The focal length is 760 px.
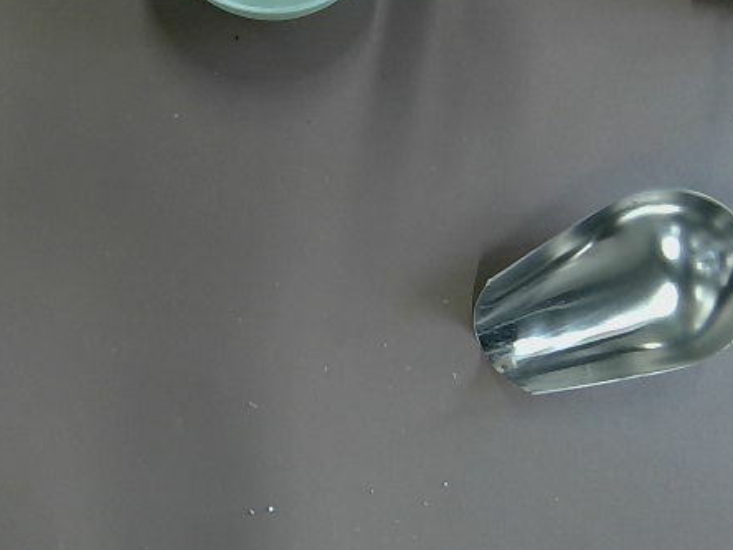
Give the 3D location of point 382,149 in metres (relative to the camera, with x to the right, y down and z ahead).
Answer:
(0.009, -0.074, 0.449)

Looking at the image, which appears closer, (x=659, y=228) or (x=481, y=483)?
(x=659, y=228)

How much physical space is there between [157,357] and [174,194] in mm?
96

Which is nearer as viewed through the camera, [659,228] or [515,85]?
[659,228]

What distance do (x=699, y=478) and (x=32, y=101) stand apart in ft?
1.46

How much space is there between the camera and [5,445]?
16.86 inches

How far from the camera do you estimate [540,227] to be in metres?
0.46

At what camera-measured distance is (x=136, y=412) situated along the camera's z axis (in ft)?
1.43

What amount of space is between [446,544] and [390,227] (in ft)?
0.61

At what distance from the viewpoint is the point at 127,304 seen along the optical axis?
1.430ft

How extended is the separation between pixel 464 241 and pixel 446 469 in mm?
132

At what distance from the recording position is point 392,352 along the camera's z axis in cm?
44.7

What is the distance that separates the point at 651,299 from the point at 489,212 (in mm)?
100

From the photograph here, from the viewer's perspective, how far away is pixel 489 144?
1.490ft

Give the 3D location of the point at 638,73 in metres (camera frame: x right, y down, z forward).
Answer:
(0.159, -0.119, 0.462)

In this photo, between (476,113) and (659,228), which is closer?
(659,228)

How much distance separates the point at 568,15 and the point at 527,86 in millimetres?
49

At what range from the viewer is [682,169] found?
18.21 inches

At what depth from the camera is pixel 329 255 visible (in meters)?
0.45

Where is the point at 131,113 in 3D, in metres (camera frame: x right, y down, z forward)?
(-0.138, -0.095, 0.439)

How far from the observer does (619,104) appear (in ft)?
1.51
